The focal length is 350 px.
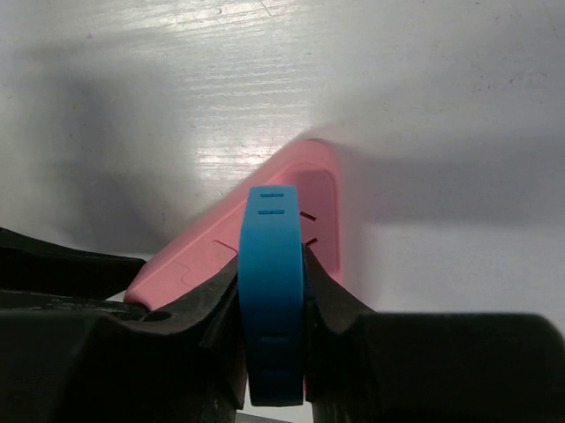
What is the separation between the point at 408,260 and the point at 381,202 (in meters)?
0.037

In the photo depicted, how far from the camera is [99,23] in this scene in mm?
169

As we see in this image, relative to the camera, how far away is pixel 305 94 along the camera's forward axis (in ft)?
0.528

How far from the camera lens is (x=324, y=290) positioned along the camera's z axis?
94mm

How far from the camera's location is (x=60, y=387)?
3.1cm

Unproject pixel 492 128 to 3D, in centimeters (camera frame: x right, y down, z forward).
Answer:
(8.7, -3.5, 14.8)

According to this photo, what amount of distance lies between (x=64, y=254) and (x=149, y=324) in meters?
0.149

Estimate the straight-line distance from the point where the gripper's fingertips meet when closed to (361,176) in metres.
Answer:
0.058

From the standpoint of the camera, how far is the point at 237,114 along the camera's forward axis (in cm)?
17.3

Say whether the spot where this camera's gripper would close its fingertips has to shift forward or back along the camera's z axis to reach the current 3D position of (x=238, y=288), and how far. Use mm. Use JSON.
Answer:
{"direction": "back", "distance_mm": 57}

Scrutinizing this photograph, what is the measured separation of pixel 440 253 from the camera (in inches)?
7.06

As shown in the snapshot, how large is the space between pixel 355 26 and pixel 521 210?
11.2 cm

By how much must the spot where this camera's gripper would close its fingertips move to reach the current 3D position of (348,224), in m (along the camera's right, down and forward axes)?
(0.037, -0.011, 0.035)

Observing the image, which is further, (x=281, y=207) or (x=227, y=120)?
(x=227, y=120)

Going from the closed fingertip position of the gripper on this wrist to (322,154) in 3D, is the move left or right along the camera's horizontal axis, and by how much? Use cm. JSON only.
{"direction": "right", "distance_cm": 2.1}

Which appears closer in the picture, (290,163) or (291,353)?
(291,353)

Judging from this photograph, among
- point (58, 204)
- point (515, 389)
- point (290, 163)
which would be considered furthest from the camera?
point (58, 204)

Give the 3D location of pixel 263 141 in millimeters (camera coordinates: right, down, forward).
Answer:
(-13, -35, 176)

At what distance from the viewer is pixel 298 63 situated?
155mm

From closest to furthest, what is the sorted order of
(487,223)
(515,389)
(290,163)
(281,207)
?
(515,389)
(281,207)
(290,163)
(487,223)

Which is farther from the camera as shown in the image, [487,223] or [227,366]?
[487,223]

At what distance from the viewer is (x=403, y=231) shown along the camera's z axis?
0.179m

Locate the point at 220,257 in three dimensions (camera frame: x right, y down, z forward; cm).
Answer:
(-3.3, 2.3, 16.3)

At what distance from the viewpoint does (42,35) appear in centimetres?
17.9

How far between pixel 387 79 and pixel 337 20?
0.106ft

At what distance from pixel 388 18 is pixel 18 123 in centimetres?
21.8

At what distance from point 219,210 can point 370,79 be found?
0.091m
